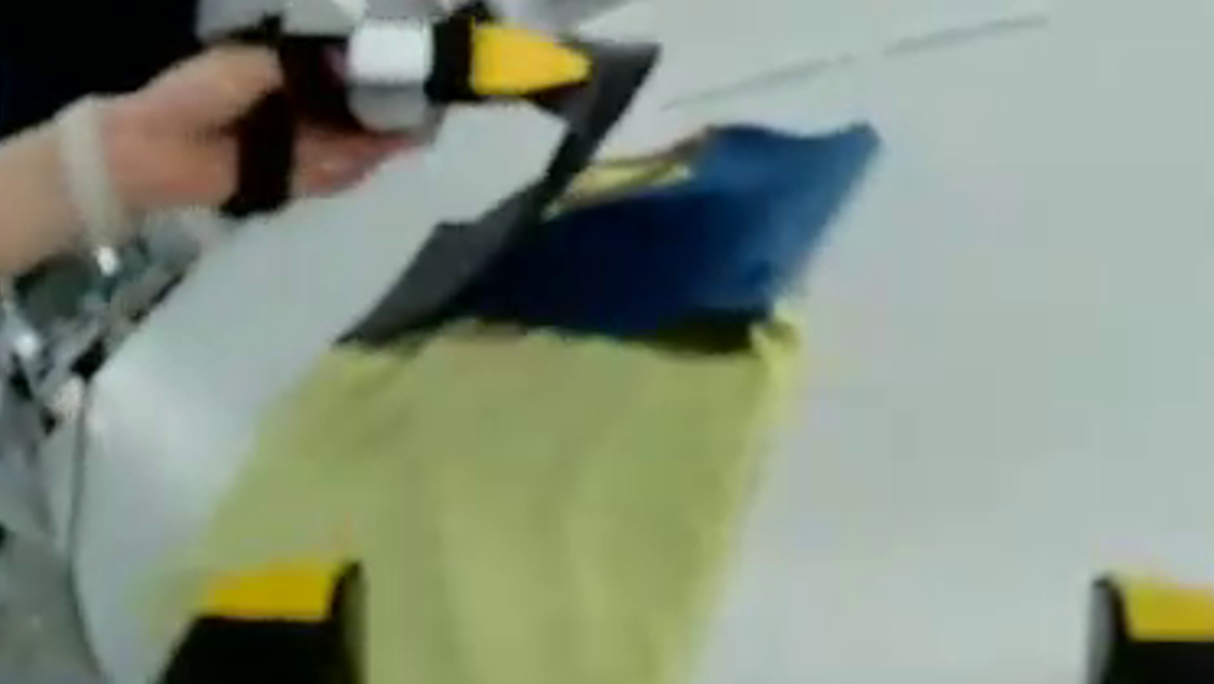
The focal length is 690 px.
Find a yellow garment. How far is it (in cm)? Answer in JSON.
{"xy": [535, 493], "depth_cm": 23.6}
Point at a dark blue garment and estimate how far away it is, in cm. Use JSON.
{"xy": [707, 245], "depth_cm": 31.1}
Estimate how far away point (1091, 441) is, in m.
0.164
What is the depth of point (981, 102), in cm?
34.3
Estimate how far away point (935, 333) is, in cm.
22.6
